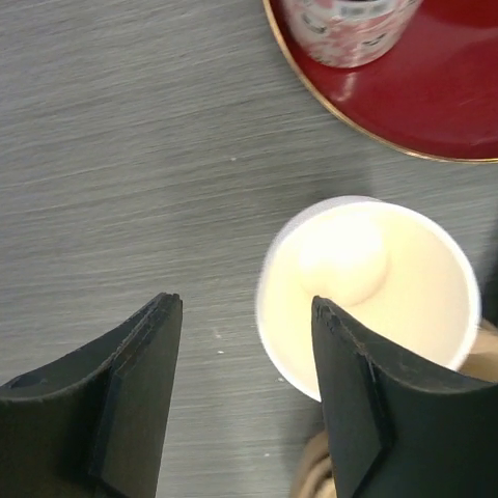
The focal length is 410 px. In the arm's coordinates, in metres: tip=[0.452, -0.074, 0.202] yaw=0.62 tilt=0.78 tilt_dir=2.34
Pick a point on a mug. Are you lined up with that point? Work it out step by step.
Mug: pixel (343, 33)
Where the gripper would land if it went straight down: (279, 249)
Error right in the picture ≈ 0.041 m
Error up in the picture ≈ 0.129 m
Picture right, in the arm's axes = (cos(yaw), sin(yaw)) = (cos(0.62), sin(0.62)) = (0.814, 0.581)
Picture up, in the arm's axes = (-sin(yaw), cos(yaw)) = (-0.581, 0.814)
Move = error right × picture right + error up × picture up = 0.041 × (0.814, 0.581) + 0.129 × (-0.581, 0.814) = (-0.042, 0.129) m
Goal = tip + move = (0.452, -0.074) + (-0.042, 0.129) = (0.410, 0.055) m
Distance to move = √((-0.042)² + 0.129²) = 0.136 m
Lined up (within 0.02 m)? 0.136 ≥ 0.02, so no
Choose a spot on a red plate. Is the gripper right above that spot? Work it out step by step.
Red plate: pixel (479, 82)
Where the gripper would land if it went straight down: (279, 249)
Error right in the picture ≈ 0.142 m
Error up in the picture ≈ 0.122 m
Picture right, in the arm's axes = (cos(yaw), sin(yaw)) = (cos(0.62), sin(0.62)) = (0.814, 0.581)
Picture up, in the arm's axes = (-sin(yaw), cos(yaw)) = (-0.581, 0.814)
Move = error right × picture right + error up × picture up = 0.142 × (0.814, 0.581) + 0.122 × (-0.581, 0.814) = (0.045, 0.182) m
Goal = tip + move = (0.452, -0.074) + (0.045, 0.182) = (0.497, 0.108) m
Distance to move = √(0.045² + 0.182²) = 0.187 m
Lined up (within 0.02 m)? 0.187 ≥ 0.02, so no
